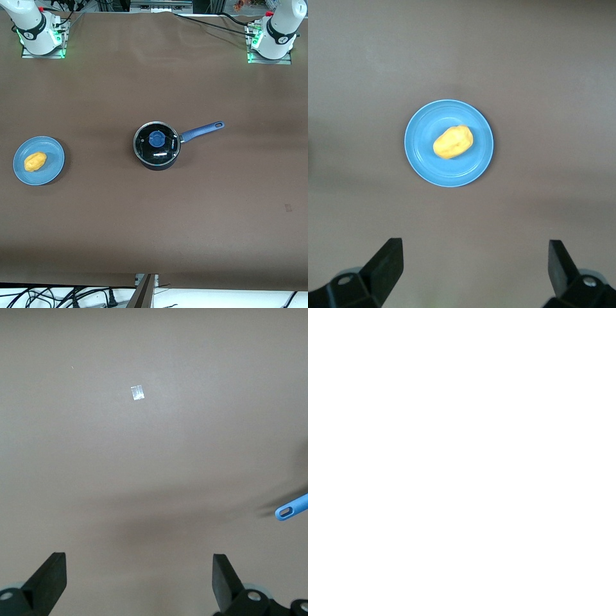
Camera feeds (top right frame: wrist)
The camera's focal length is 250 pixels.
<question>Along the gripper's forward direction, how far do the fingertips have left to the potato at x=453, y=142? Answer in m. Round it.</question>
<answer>approx. 0.37 meters</answer>
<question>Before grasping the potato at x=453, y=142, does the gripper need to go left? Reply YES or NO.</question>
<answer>YES</answer>
